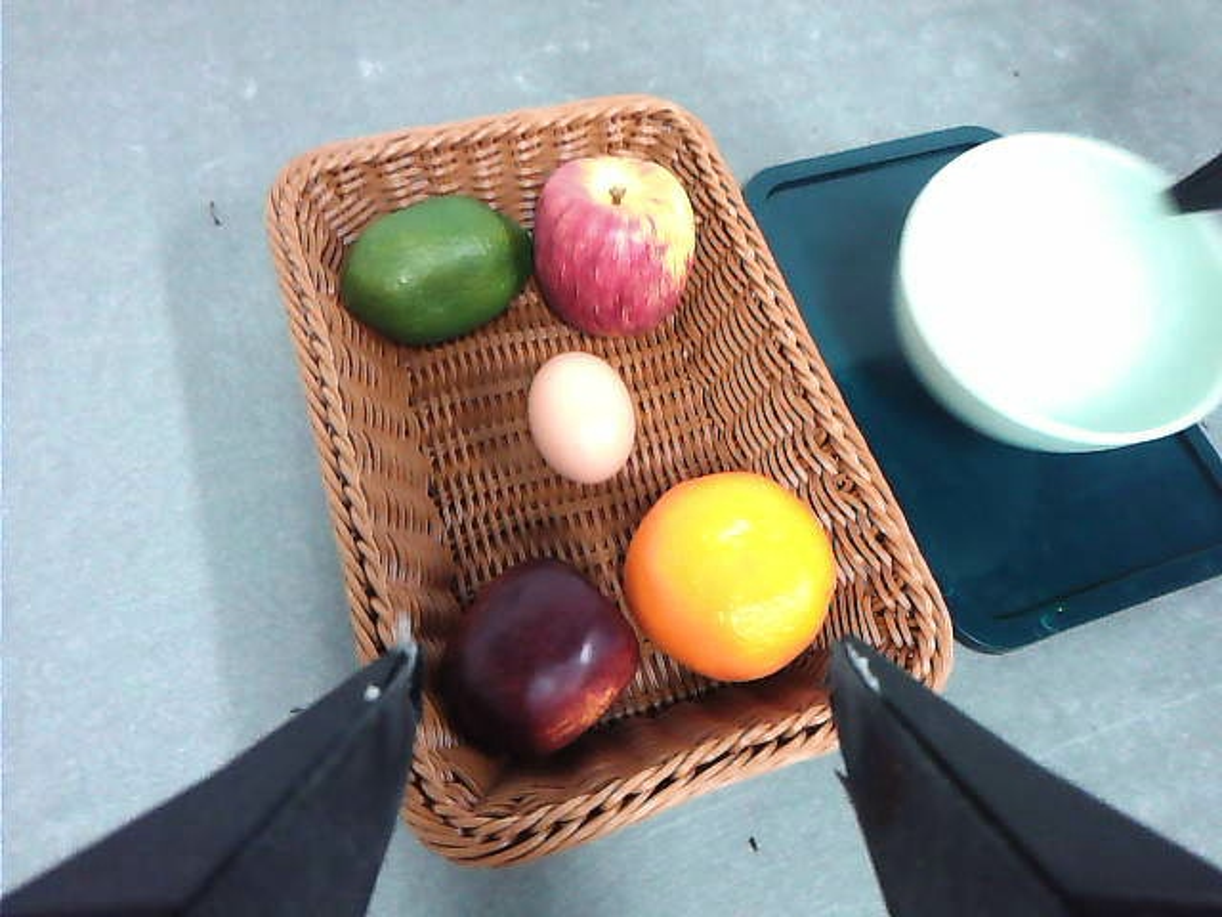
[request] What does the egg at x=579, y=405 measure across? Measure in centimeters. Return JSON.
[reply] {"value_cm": 4.3}
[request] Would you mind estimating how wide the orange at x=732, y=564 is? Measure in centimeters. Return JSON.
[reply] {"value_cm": 7.3}
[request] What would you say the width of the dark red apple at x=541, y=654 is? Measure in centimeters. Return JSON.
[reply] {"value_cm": 5.7}
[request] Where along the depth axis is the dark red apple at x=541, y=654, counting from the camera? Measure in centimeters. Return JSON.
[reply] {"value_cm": 28.3}
